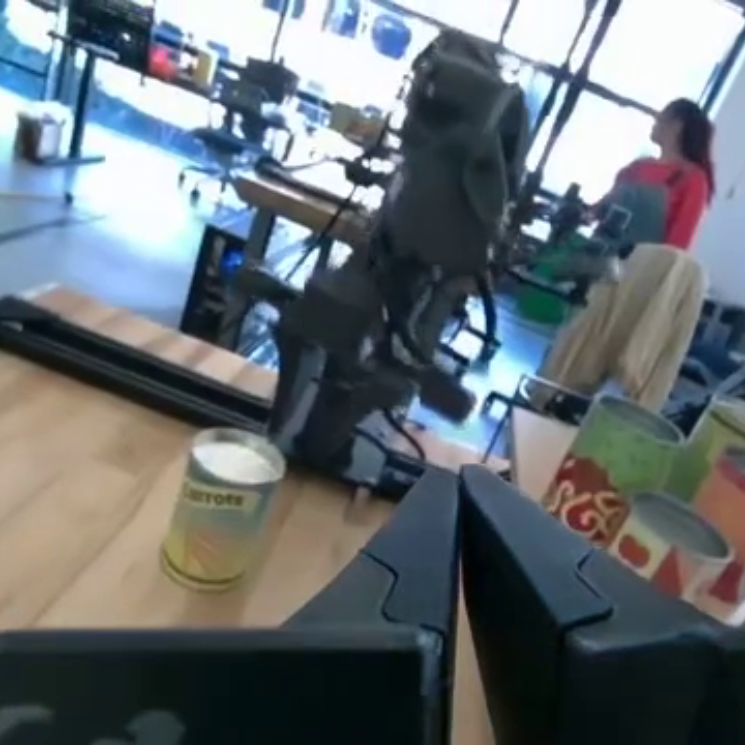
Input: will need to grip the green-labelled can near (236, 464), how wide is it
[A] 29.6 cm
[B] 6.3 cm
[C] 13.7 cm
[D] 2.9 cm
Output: B
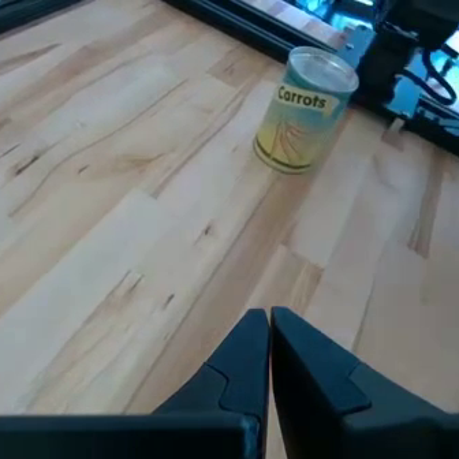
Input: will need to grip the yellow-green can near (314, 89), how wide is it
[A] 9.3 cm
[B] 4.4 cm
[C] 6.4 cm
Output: C
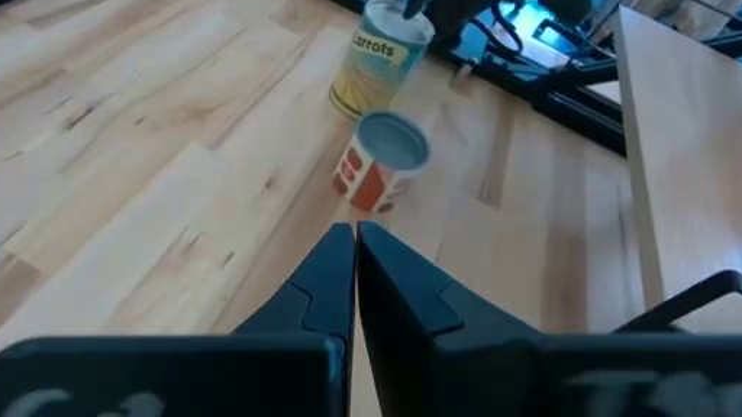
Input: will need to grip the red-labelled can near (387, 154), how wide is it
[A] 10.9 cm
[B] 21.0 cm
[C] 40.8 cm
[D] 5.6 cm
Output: D
